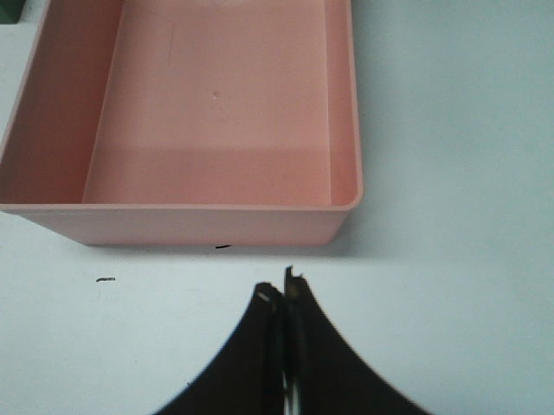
From where this photo was taken, how far away is the spot at (486,399)? Round it.
Answer:
31 centimetres
What distance is the spot at (410,225) from the camera at? Round it.
Answer:
36 centimetres
Give an estimate of the distance between the spot at (516,207) and the spot at (410,225). Round it.
Answer:
9 centimetres
the spot at (65,47) further than 53 centimetres from cam
Reply YES or NO.
Answer:
NO
From this vantage point, how far off is the spot at (549,132)? Round it.
Answer:
40 centimetres
What distance separates the spot at (307,169) from the camera? Round it.
Answer:
39 centimetres
At what distance from the camera does the spot at (394,100) appear? Round it.
Answer:
42 centimetres
